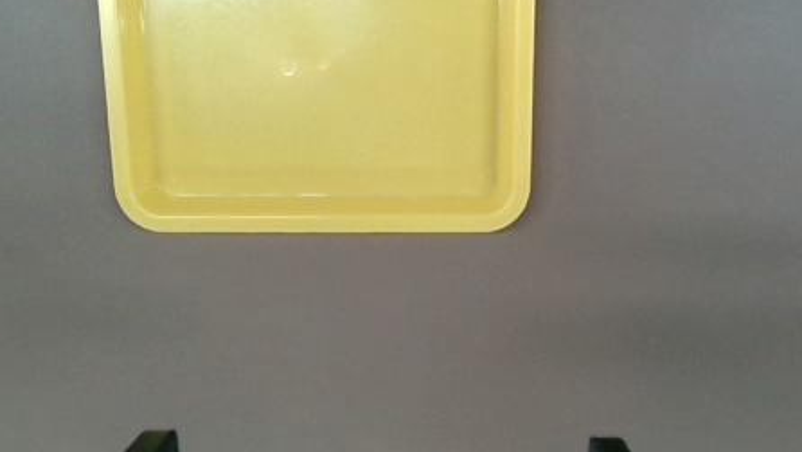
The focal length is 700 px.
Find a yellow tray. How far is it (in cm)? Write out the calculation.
Location: (317, 47)
Opposite edges: (105, 58), (531, 58)
Size in pixels = 531 - 105 = 426 px
Real size ≈ 33.7 cm
Depth = focal length · real size / size in pixels = 700 · 33.7 / 426 = 55.4 cm
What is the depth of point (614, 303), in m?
0.604
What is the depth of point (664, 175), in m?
0.584
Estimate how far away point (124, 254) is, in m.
0.598
